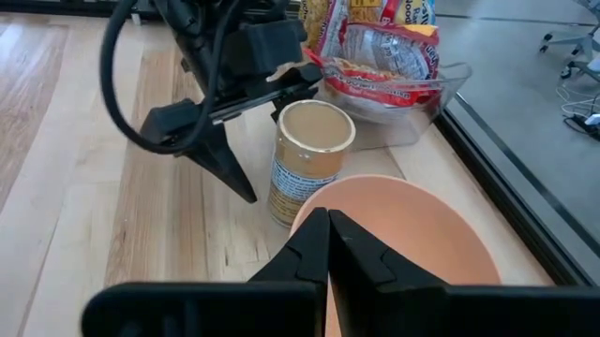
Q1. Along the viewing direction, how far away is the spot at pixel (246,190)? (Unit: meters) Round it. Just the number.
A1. 0.26

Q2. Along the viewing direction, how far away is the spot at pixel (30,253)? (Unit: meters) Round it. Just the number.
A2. 0.24

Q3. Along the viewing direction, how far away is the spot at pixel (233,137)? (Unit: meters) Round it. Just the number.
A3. 0.36

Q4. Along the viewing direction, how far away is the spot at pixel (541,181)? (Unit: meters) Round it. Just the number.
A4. 1.76

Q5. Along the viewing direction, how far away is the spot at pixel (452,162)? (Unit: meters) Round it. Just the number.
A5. 0.40

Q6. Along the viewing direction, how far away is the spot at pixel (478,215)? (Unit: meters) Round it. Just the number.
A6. 0.34

